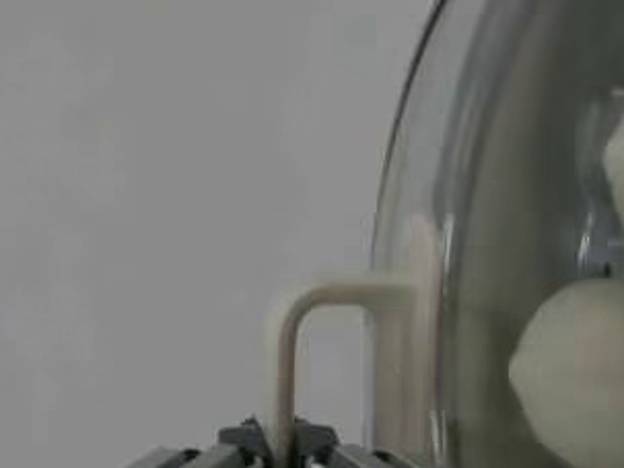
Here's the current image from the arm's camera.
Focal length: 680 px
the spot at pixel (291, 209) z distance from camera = 0.517 meters.
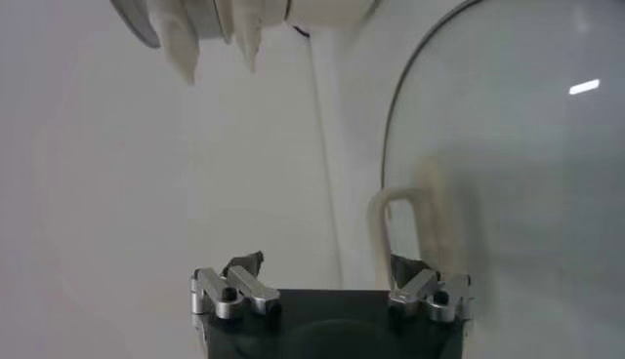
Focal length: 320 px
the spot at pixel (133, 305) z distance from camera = 0.570 meters.
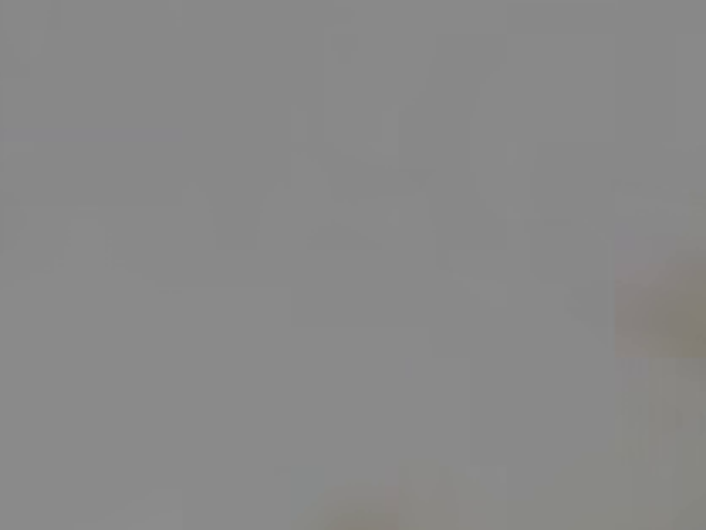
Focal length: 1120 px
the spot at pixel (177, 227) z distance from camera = 0.676 meters.
